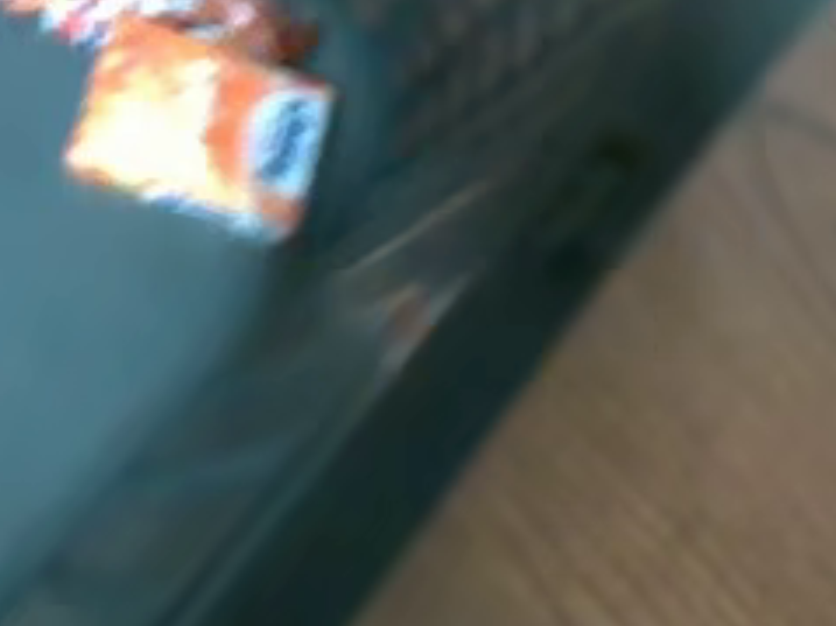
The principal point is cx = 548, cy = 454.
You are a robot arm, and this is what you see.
Operator: Give the 3D coordinates of the orange snack packet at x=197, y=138 relative to the camera origin, in cm, with the axis convention x forward, y right, z down.
Robot: (36.5, -11.4, -10.1)
